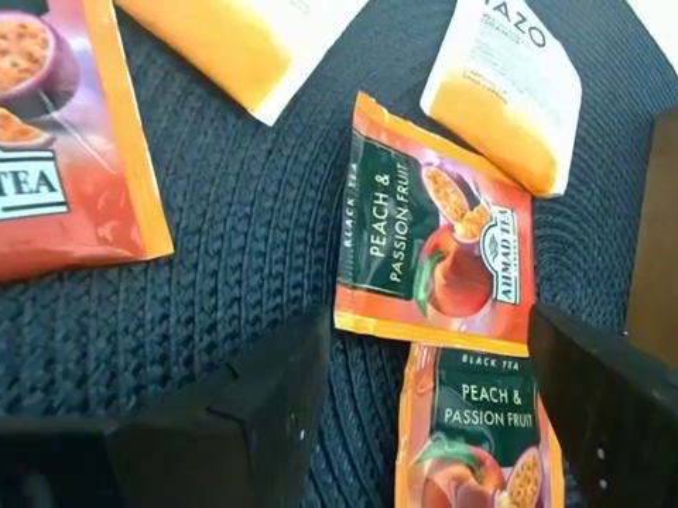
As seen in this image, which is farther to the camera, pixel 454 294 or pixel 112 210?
pixel 454 294

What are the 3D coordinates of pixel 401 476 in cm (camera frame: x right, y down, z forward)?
(1.5, 5.4, 11.0)

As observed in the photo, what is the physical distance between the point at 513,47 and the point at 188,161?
4.93 inches

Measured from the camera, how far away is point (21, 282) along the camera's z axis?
85 mm

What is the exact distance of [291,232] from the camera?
11.2cm

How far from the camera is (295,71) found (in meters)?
0.12

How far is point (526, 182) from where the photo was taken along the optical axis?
0.15 m

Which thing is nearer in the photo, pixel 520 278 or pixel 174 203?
pixel 174 203

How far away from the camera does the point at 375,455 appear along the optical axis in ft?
0.37

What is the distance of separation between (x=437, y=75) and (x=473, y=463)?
116 millimetres

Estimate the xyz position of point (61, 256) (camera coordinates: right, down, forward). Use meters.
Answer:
(-0.049, 0.000, 0.086)

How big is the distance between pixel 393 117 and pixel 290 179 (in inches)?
1.46

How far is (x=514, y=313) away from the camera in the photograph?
137 mm

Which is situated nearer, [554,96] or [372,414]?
[372,414]

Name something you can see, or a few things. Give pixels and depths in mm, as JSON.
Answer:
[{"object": "orange peach sachet", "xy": [437, 242], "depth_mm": 127}]

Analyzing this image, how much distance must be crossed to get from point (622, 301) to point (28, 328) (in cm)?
19.9

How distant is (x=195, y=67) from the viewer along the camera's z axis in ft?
0.35

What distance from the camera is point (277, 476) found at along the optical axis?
0.08 m
